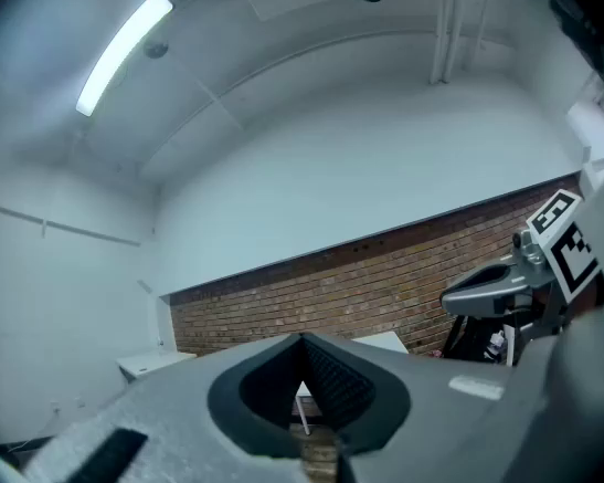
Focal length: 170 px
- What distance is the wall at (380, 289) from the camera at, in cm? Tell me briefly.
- Estimated at 107.2 centimetres.
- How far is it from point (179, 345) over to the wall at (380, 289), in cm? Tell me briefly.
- Somewhere around 231.5 centimetres.
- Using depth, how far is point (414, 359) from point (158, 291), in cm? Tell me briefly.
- Around 249.6 centimetres, point to point.
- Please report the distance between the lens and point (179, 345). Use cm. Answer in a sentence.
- I'd say 153.6 centimetres.
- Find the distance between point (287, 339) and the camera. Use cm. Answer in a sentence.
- The camera is 9.3 centimetres from point (287, 339).
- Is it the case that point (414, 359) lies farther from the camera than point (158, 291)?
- nope
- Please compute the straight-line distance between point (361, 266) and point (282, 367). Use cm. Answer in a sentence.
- I'd say 116.2 centimetres.
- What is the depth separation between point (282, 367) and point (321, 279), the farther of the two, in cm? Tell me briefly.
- 114.1 centimetres.
